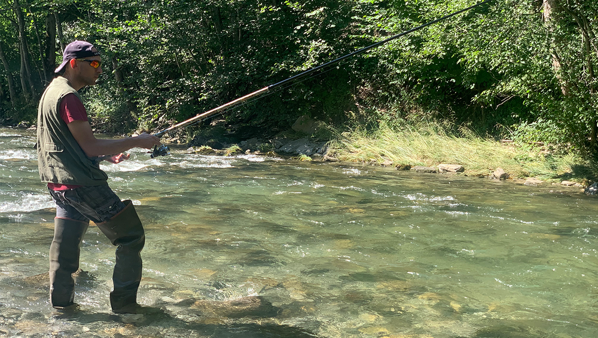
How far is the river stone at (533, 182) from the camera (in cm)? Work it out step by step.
Edge pixels: (524, 181), (543, 182)
Actual span ~ 33.7 cm
Span in pixels = sqrt((543 - 524)**2 + (182 - 181)**2) = 19 px
Focal length ~ 520 px
Distance from the camera = focal length * actual span / span in pixels = 520 * 33.7 / 19 = 922.3 cm
